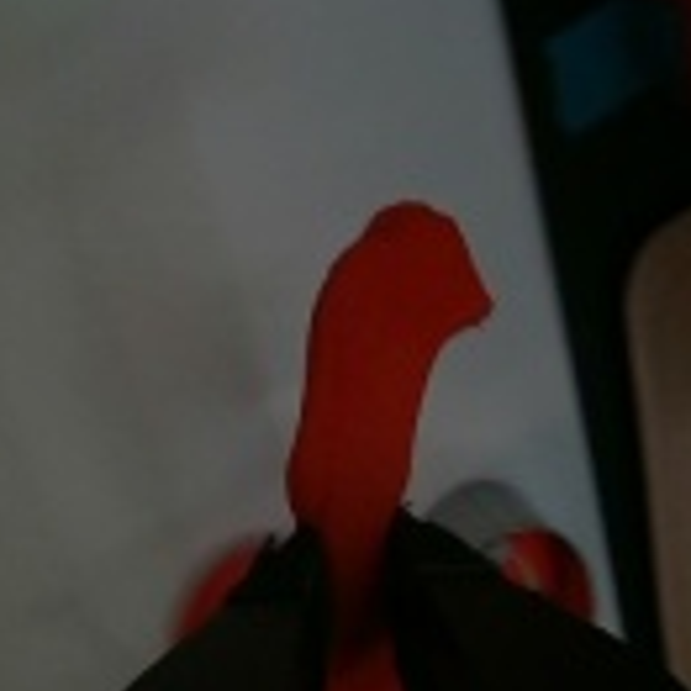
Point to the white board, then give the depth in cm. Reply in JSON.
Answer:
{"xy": [13, 266], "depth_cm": 23.5}

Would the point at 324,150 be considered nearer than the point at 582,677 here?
No

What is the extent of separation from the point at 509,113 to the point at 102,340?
0.445ft

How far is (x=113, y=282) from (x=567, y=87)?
0.149 m

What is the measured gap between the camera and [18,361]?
23.9 cm

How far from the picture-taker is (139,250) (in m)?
0.243

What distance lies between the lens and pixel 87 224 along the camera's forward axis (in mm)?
239

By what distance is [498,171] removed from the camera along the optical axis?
26.8 cm

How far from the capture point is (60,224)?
0.237 meters

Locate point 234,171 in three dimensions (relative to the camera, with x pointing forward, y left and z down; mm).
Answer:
(248, 33, -38)

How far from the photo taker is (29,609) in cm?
24.7

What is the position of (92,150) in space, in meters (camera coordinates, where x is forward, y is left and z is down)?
(0.237, 0.072, -0.041)

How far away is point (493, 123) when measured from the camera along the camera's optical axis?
266mm

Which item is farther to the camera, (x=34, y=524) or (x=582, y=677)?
(x=34, y=524)

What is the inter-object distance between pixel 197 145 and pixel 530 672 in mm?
182

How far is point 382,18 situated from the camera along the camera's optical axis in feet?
0.833

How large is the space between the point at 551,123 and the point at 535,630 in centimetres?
19.6
